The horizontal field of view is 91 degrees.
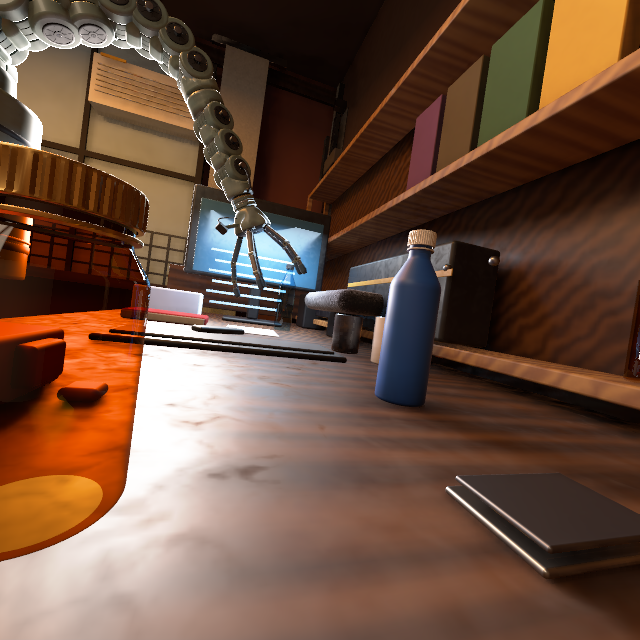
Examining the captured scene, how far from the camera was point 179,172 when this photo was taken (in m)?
2.091

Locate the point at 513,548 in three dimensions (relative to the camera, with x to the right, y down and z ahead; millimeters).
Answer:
(79, 93, 126)

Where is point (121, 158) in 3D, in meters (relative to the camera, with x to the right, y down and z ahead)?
(-1.275, -1.038, 1.990)

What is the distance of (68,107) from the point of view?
1.894m

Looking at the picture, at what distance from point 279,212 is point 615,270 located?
1.196m

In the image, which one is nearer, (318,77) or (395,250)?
(395,250)

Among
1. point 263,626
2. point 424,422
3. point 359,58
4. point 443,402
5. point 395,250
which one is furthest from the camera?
point 359,58

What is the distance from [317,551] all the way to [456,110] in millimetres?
876

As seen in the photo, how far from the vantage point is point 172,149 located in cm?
207.1

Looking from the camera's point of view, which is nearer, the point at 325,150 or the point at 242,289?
the point at 242,289

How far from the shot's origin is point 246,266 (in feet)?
4.517

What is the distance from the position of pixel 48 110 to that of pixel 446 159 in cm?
241.6

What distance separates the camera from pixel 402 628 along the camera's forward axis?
0.290 ft

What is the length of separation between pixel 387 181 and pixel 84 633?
1488 millimetres

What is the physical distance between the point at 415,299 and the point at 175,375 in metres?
0.265

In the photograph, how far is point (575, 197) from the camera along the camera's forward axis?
58.5cm

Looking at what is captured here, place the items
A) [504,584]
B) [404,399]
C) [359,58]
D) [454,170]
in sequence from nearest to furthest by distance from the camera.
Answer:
[504,584] < [404,399] < [454,170] < [359,58]

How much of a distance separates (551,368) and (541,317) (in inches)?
9.50

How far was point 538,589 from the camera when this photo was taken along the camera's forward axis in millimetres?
109

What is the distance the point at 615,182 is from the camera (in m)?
0.526

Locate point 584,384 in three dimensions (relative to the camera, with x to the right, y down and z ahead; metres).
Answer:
(0.326, 0.079, 0.381)

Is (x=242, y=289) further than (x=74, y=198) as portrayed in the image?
Yes

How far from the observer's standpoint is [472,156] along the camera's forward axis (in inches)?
24.42
